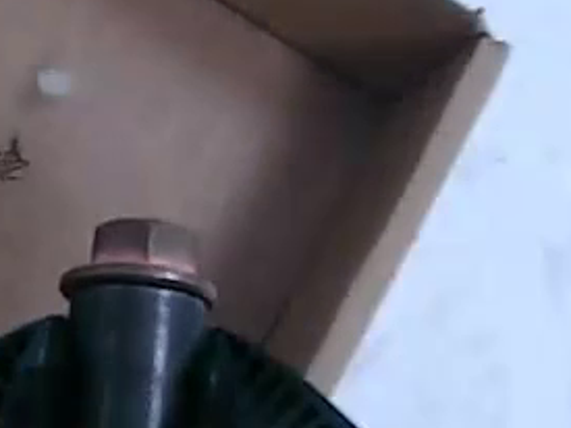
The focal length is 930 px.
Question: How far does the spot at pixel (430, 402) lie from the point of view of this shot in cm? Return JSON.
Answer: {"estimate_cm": 21.0}

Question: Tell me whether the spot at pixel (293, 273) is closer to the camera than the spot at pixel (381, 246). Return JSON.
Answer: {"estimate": false}

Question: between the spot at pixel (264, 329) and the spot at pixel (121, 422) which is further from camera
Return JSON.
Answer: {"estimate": "spot at pixel (264, 329)"}

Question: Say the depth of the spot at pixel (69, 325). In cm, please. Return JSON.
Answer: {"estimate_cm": 13.0}

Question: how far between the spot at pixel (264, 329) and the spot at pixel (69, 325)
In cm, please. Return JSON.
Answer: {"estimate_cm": 8.1}

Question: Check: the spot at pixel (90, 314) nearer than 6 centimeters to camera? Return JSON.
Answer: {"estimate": false}

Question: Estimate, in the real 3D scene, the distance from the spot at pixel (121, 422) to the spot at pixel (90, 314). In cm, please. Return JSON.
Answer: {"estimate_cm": 1.5}

